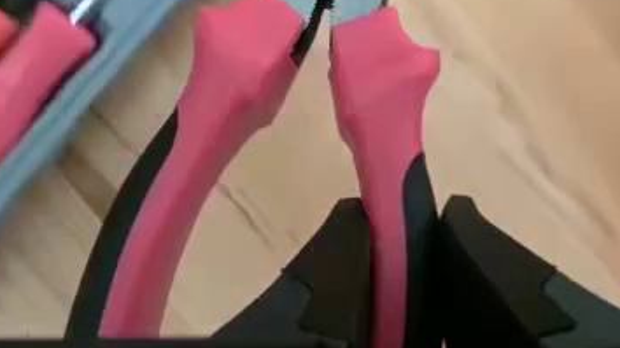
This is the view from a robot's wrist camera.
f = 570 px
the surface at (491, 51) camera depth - 20 cm
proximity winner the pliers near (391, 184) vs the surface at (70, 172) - the pliers near (391, 184)
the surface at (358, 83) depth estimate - 10 cm
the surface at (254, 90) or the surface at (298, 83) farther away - the surface at (298, 83)
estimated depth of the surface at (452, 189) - 20 cm
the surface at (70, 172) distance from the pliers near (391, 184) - 12 cm
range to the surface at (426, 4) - 20 cm
